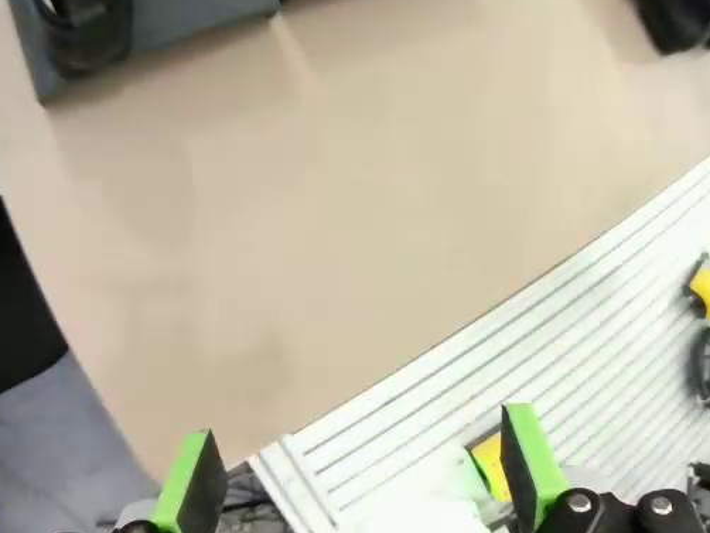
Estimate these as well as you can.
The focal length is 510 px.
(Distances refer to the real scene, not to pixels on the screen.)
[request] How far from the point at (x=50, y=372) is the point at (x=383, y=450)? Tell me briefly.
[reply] Roughly 39.6 inches.
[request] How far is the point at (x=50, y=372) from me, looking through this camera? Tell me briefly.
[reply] Close to 45.9 inches.
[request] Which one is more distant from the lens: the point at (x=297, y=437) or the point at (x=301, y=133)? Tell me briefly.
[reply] The point at (x=297, y=437), I'd say.
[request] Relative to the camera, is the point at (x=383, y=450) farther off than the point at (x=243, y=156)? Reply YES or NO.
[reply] YES.
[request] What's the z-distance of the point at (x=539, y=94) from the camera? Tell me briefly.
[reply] 20.9 inches or so.
